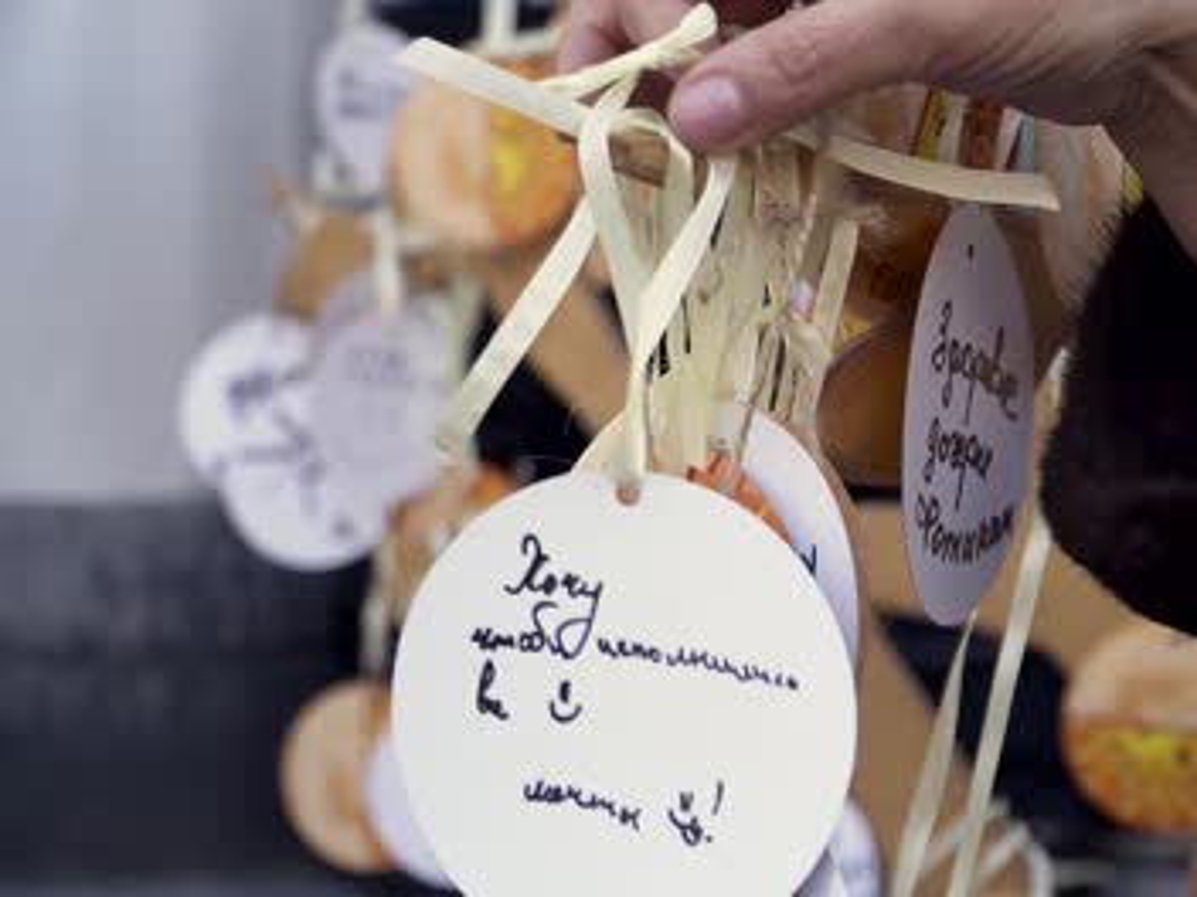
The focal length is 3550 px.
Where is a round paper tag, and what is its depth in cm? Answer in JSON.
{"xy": [967, 416], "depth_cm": 90.6}
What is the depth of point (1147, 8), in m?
0.84
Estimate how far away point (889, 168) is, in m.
0.87
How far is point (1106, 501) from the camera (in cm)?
92.0
